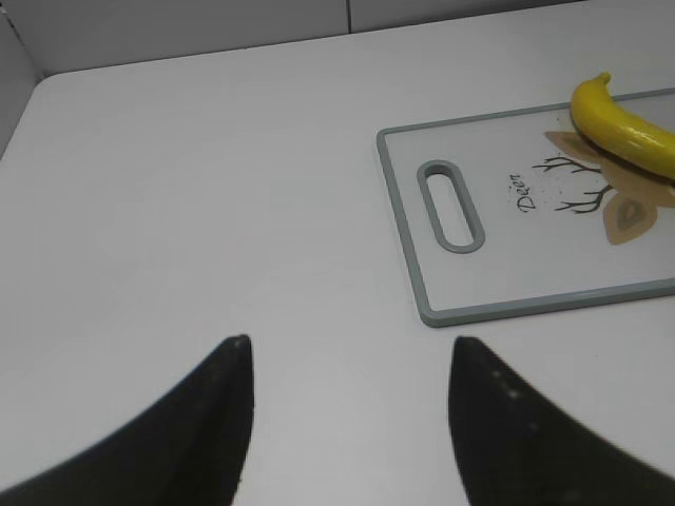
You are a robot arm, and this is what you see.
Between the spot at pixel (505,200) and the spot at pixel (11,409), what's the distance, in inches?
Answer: approx. 16.1 in
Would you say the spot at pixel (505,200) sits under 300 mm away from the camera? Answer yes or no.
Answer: no
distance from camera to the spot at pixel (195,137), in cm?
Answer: approx. 54.4 cm
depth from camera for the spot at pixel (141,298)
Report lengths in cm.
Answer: approx. 41.6 cm
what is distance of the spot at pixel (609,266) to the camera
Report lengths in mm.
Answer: approx. 392 mm
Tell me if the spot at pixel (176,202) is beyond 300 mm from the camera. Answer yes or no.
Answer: yes
